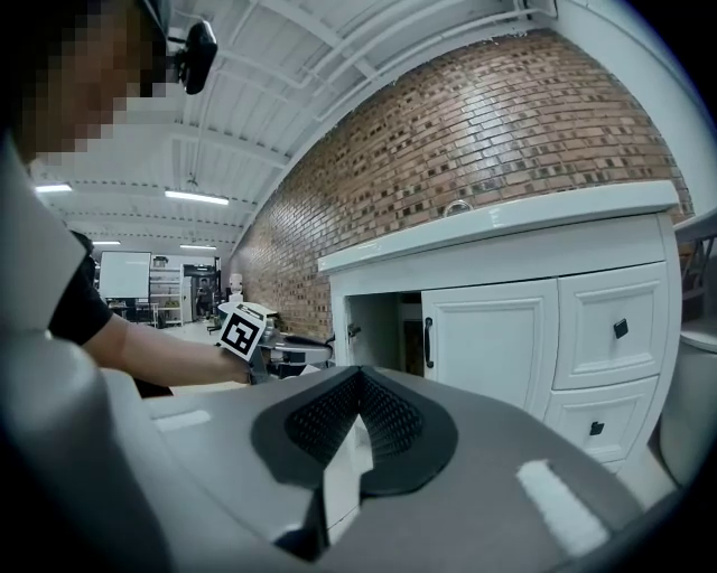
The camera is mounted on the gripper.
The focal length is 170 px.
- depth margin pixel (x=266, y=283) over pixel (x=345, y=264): 2.13 metres
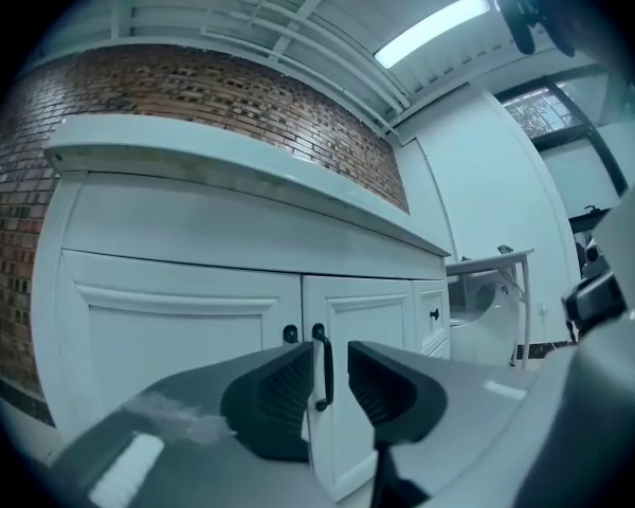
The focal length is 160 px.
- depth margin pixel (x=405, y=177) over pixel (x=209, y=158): 1.71 metres
